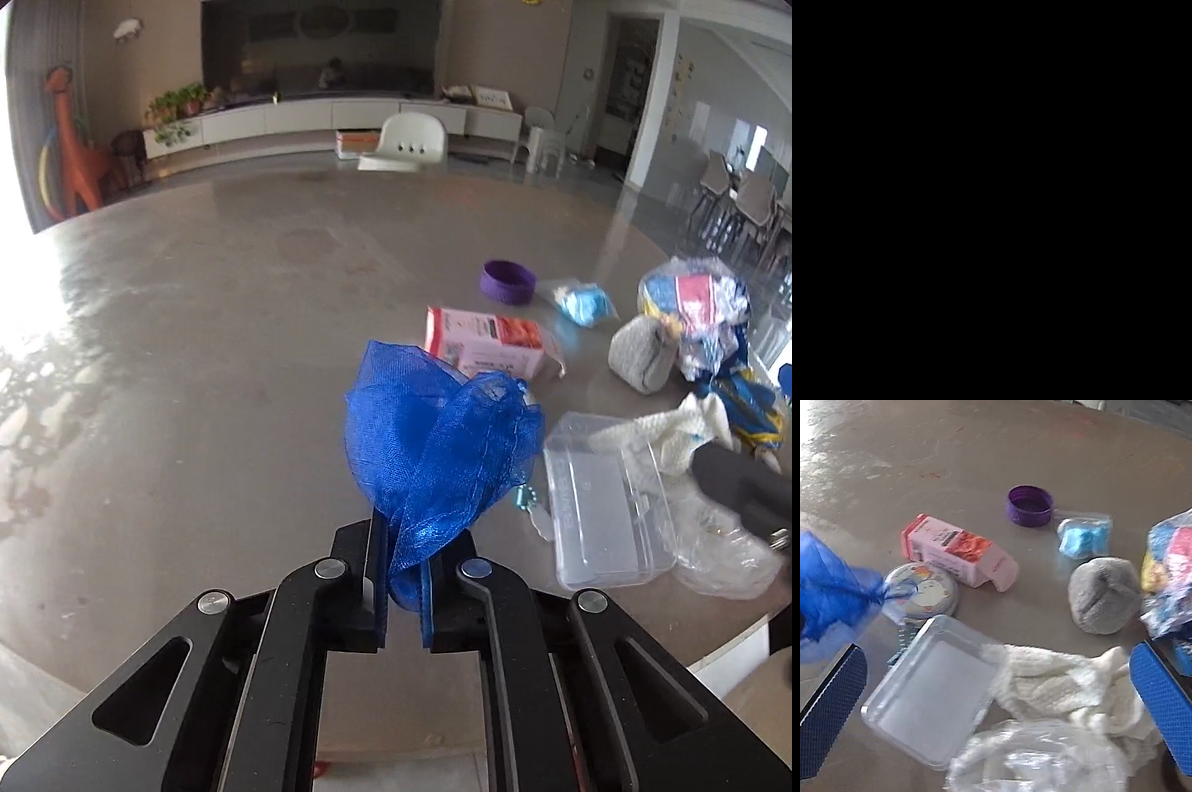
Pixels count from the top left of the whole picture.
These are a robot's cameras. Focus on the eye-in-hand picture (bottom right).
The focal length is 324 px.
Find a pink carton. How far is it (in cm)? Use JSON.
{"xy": [959, 551], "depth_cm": 23.5}
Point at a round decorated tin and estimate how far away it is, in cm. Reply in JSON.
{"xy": [925, 588], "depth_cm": 22.2}
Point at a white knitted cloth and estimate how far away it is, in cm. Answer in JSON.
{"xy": [1067, 686], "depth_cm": 17.3}
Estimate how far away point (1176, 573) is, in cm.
19.3
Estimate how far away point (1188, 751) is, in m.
0.067
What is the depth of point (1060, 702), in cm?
17.2
